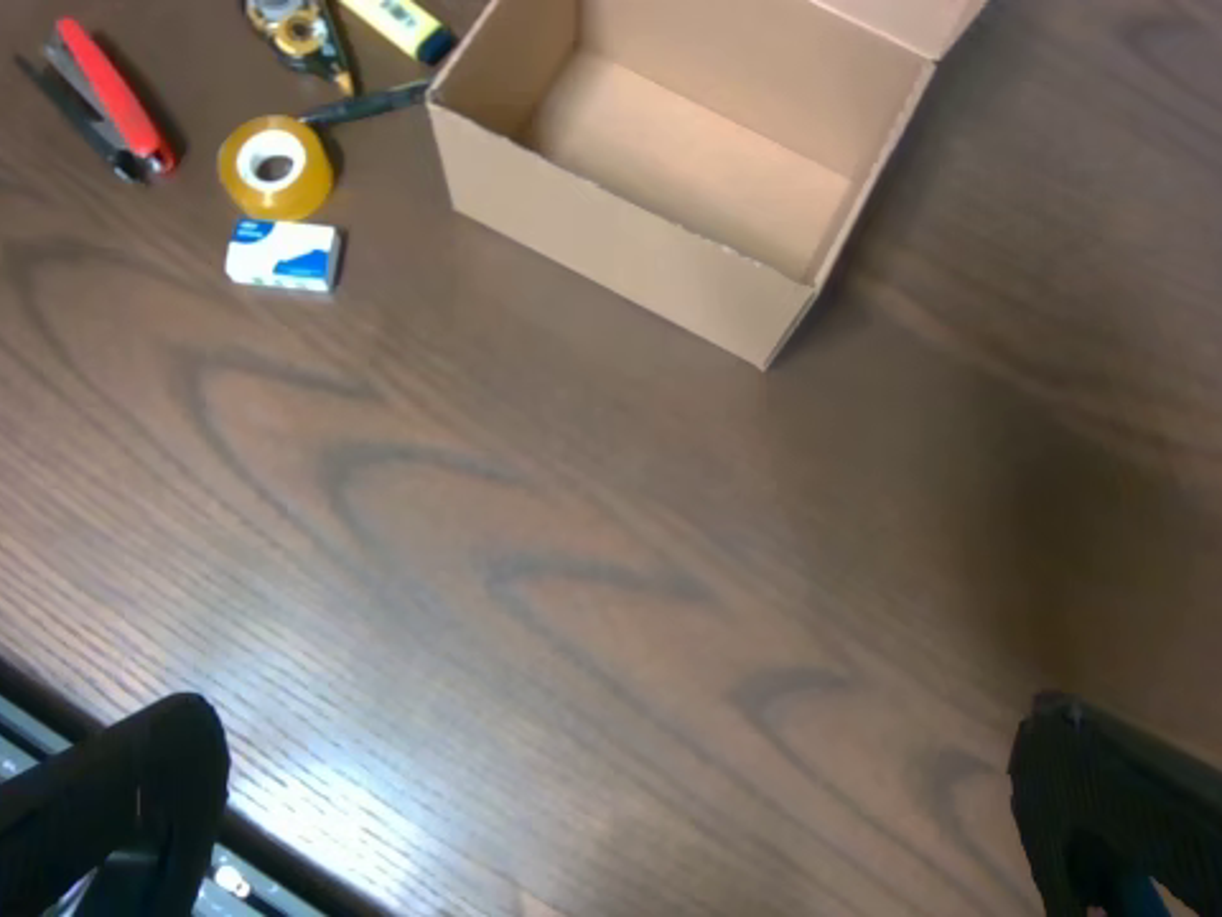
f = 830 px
1. Is the tape roll at (x=276, y=177) too wide relative to a 9 centimeters gripper opening?
Nope
2. Hey, how would you shift the small blue-and-white box at (x=283, y=253) so it ends up where the tape roll at (x=276, y=177) is? Use the camera's left/right, up/down and forward/back. A rough figure will do.
1 centimeter to the left, 5 centimeters up, 2 centimeters forward
